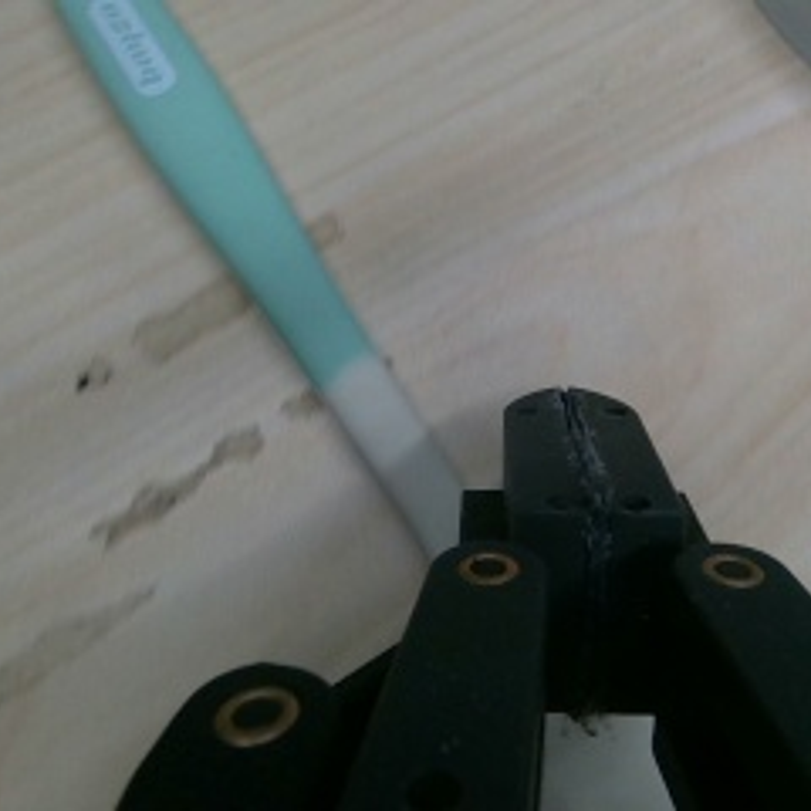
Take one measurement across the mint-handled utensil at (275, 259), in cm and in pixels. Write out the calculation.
Physical span: about 1.4 cm
Opposite edges: (240, 282), (309, 239)
Span in pixels = sqrt((309 - 240)^2 + (282 - 239)^2) = 81 px
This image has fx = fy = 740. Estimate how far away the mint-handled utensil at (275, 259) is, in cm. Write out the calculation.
Depth = focal length * physical span / span in pixels = 740 * 1.4 / 81 = 12.8 cm
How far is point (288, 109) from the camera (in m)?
0.14
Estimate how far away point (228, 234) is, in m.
0.13
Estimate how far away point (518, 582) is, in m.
0.07
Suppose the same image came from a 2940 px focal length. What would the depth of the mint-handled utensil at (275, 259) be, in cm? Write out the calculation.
Depth = focal length * physical span / span in pixels = 2940 * 1.4 / 81 = 50.8 cm
